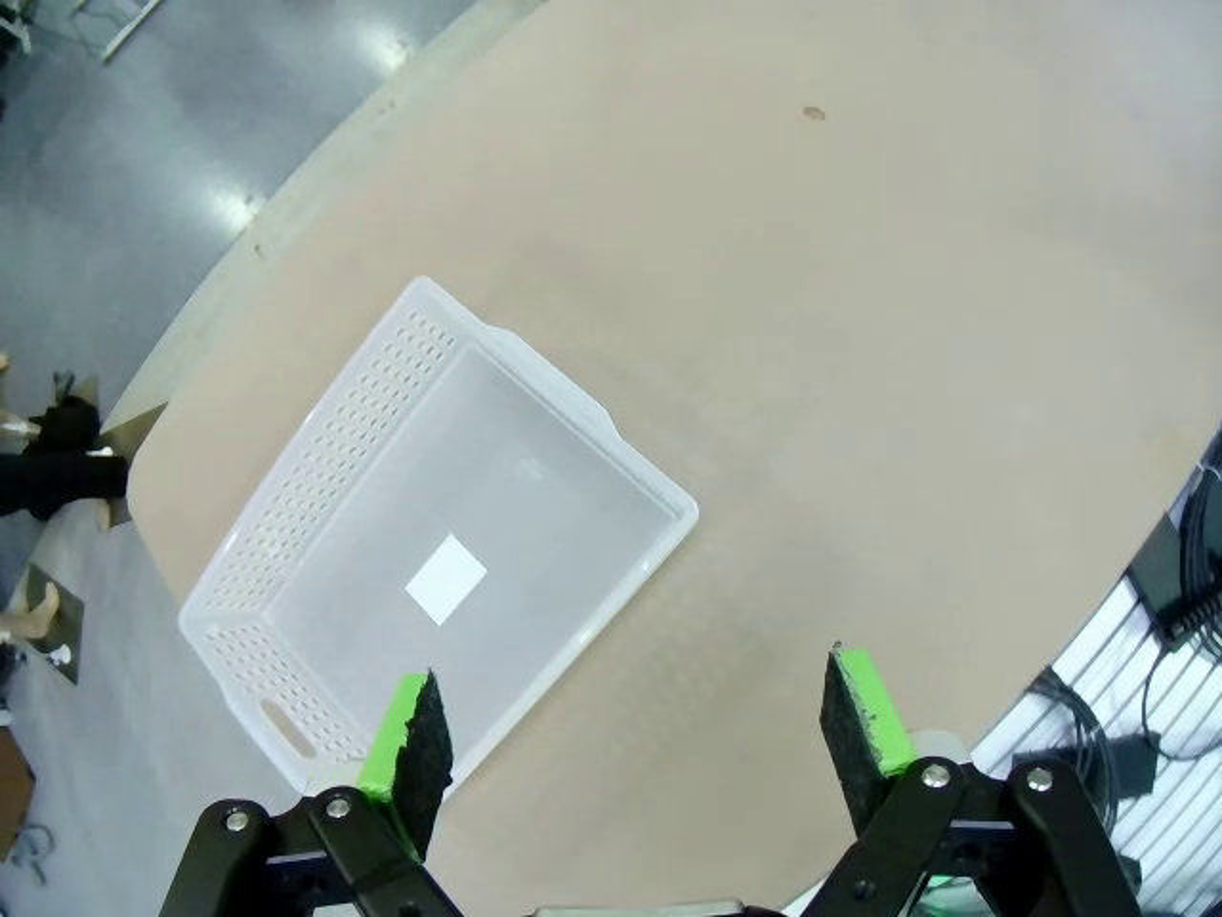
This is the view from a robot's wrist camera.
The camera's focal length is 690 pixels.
- 50 millimeters of clearance, enough for the small white label located at (443, 579)?
- Yes
